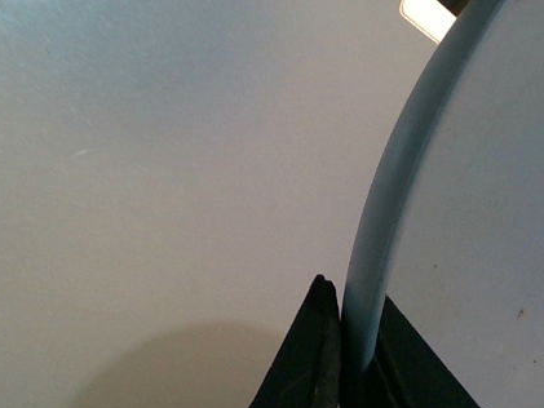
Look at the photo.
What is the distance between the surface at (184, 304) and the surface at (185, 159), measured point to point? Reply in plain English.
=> In the real scene, the surface at (184, 304) and the surface at (185, 159) are separated by 102 mm, point to point.
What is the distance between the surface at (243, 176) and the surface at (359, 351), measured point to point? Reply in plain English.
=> In the real scene, the surface at (243, 176) and the surface at (359, 351) are separated by 322 mm, point to point.
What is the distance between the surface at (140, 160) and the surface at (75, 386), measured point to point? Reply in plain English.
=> In the real scene, the surface at (140, 160) and the surface at (75, 386) are separated by 148 mm, point to point.
